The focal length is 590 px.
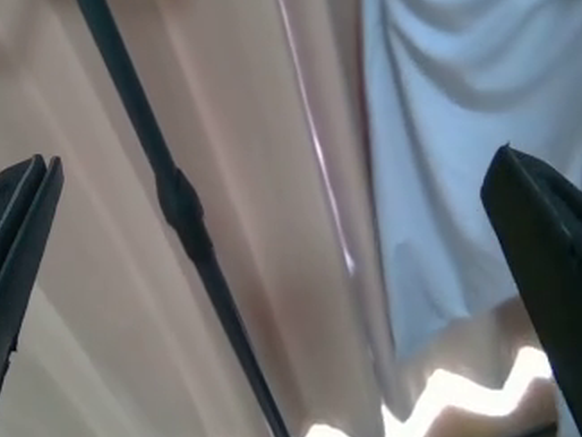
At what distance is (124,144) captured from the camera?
64.8cm

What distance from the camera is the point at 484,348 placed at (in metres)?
1.13

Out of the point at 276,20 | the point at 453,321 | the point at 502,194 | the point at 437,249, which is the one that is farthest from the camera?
the point at 453,321

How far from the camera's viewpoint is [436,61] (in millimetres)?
629

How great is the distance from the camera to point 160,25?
646 millimetres

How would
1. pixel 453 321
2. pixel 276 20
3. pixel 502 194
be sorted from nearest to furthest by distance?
pixel 502 194, pixel 276 20, pixel 453 321

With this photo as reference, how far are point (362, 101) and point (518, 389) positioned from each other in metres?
0.76

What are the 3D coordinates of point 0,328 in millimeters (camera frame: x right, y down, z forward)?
(-59, 22, 114)

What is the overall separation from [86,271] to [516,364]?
2.686 feet

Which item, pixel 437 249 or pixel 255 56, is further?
pixel 437 249

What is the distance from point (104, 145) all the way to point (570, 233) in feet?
1.96

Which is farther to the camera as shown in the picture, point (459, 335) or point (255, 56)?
point (459, 335)

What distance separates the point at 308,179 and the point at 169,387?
0.50m

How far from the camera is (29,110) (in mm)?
641

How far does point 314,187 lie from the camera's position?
0.78 metres

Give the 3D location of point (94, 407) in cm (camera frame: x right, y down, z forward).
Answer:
(-34.6, 32.9, 99.4)

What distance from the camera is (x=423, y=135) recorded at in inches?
28.10

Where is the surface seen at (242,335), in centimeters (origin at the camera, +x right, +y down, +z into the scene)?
(-5.8, 13.0, 65.5)

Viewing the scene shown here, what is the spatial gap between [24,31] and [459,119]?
479mm

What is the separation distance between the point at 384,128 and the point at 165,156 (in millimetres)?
334

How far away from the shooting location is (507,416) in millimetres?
1174

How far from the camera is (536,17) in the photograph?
0.54 metres

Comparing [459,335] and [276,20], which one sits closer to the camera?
[276,20]
